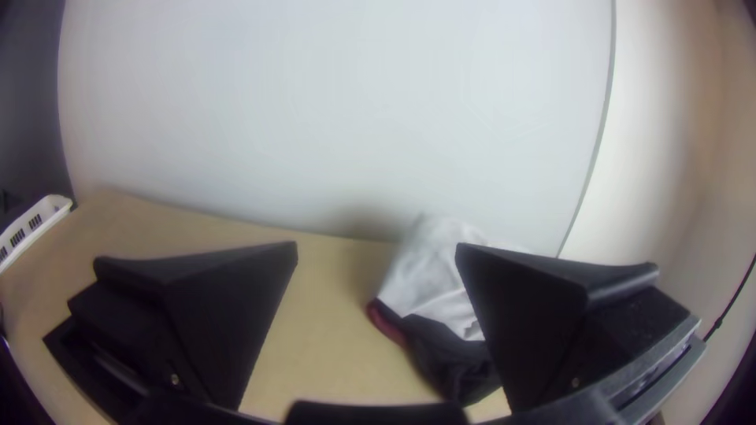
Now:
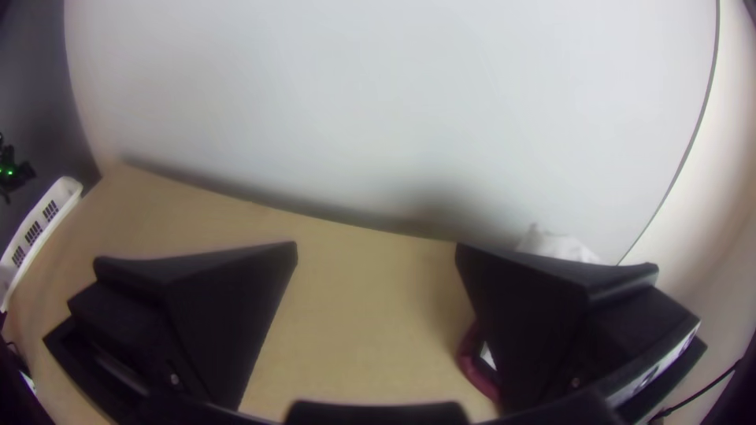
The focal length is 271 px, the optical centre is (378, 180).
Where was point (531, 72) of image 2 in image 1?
[418, 104]
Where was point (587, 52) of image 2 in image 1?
[465, 81]
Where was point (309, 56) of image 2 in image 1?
[260, 105]
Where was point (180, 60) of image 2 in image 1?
[164, 104]
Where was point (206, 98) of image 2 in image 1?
[183, 137]
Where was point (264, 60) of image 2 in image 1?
[228, 108]
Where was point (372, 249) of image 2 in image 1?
[303, 244]
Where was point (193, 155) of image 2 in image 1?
[167, 186]
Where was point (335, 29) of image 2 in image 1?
[278, 85]
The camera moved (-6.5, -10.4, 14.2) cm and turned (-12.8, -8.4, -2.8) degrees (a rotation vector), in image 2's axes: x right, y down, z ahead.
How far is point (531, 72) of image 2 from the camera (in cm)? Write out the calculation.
Same point in image 1: (418, 104)
Lens distortion: too large to triangulate
Estimated depth ≈ 35.2 cm
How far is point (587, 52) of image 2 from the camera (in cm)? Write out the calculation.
Same point in image 1: (465, 81)
Lens distortion: too large to triangulate
Estimated depth ≈ 30.0 cm
